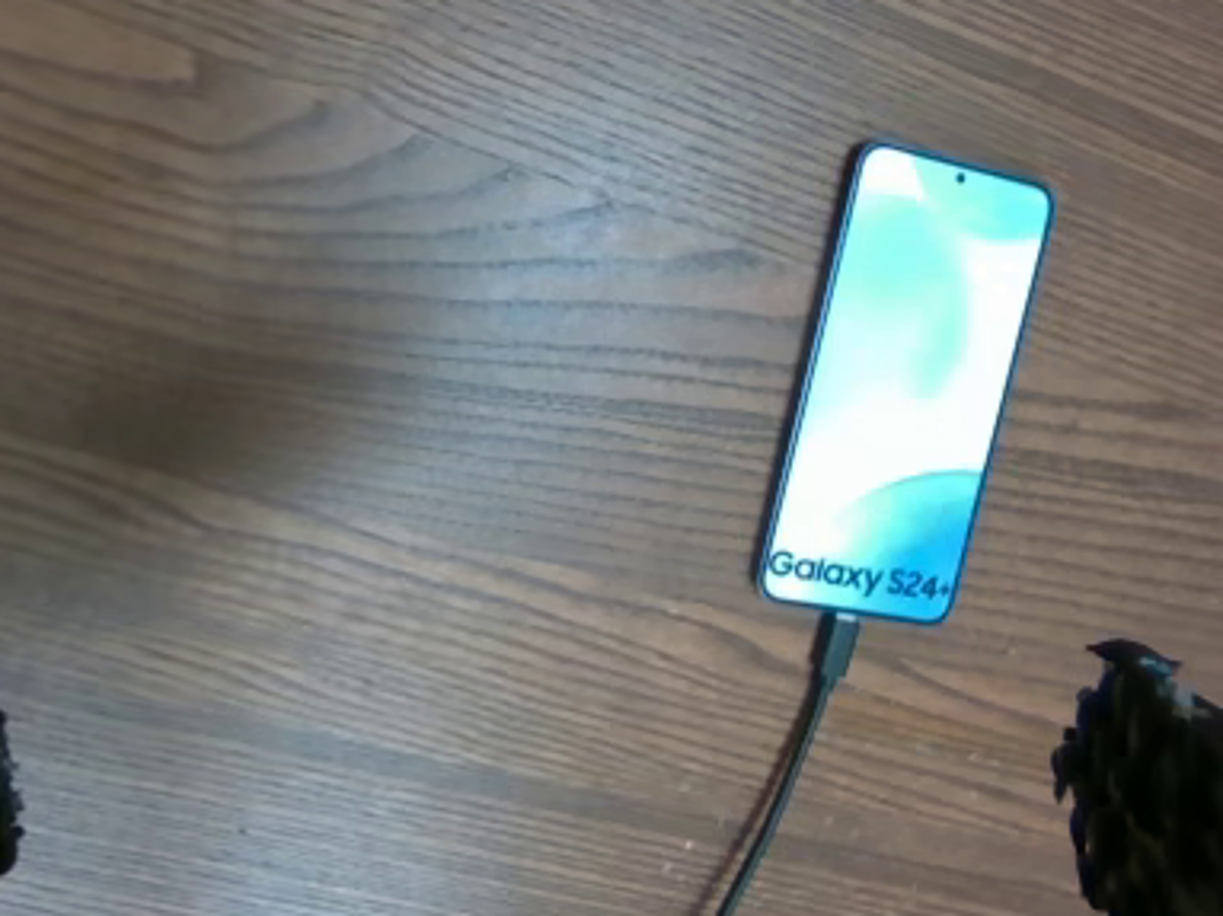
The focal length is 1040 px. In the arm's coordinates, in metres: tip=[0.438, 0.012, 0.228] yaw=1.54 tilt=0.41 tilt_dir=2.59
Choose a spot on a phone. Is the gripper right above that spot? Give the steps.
Phone: at (930, 282)
Spot straight below the gripper: (346, 392)
Offset right in the picture ~ 0.191 m
Offset up in the picture ~ 0.037 m
Picture right, in the arm's axes = (cos(yaw), sin(yaw)) = (cos(1.54), sin(1.54)) = (0.031, 1.000)
Picture up, in the arm's axes = (-sin(yaw), cos(yaw)) = (-1.000, 0.031)
Move = offset right * picture right + offset up * picture up = 0.191 * (0.031, 1.000) + 0.037 * (-1.000, 0.031) = (-0.031, 0.192) m
Goal = tip + move = (0.438, 0.012) + (-0.031, 0.192) = (0.407, 0.204) m
Length of the move = sqrt((-0.031)**2 + 0.192**2) = 0.194 m
Lined up (within 0.02 m)? 0.194 >= 0.02, so no
